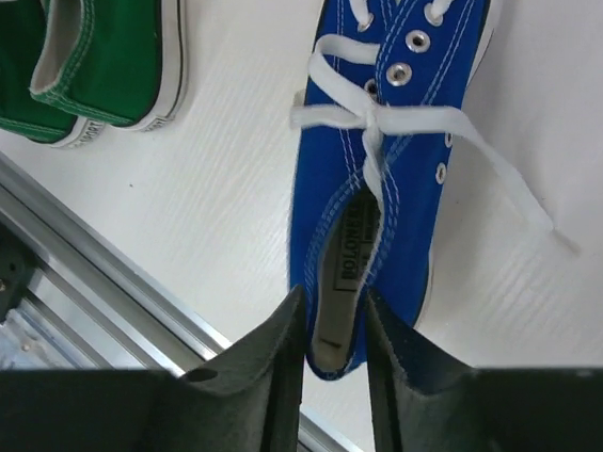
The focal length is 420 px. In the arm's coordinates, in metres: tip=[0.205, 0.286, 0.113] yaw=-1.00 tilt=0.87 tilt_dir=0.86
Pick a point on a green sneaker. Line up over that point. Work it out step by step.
Green sneaker: at (112, 67)
Where the gripper would land: (339, 291)
Offset right in the picture ≈ -0.147 m
Offset up in the picture ≈ 0.111 m
Picture right, in the arm's axes = (cos(yaw), sin(yaw)) = (cos(-1.00), sin(-1.00)) = (0.540, -0.841)
Picture up, in the arm's axes = (-sin(yaw), cos(yaw)) = (0.841, 0.540)
Move = offset right · picture right + offset up · picture up = -0.147 · (0.540, -0.841) + 0.111 · (0.841, 0.540) = (0.014, 0.184) m
New position = tip + move = (0.205, 0.286) + (0.014, 0.184) = (0.219, 0.470) m
Distance to move = √(0.014² + 0.184²) = 0.185 m
Lined up before moving (within 0.02 m)? 0.185 ≥ 0.02, so no
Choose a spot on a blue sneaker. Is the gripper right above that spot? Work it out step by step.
Blue sneaker: at (399, 49)
Where the gripper would land: (339, 291)
Offset right in the picture ≈ 0.020 m
Offset up in the picture ≈ 0.090 m
Picture right, in the arm's axes = (cos(yaw), sin(yaw)) = (cos(-1.00), sin(-1.00)) = (0.540, -0.841)
Picture up, in the arm's axes = (-sin(yaw), cos(yaw)) = (0.841, 0.540)
Move = offset right · picture right + offset up · picture up = 0.020 · (0.540, -0.841) + 0.090 · (0.841, 0.540) = (0.086, 0.032) m
New position = tip + move = (0.205, 0.286) + (0.086, 0.032) = (0.291, 0.318) m
Distance to move = √(0.086² + 0.032²) = 0.092 m
Lined up (within 0.02 m)? 0.092 ≥ 0.02, so no
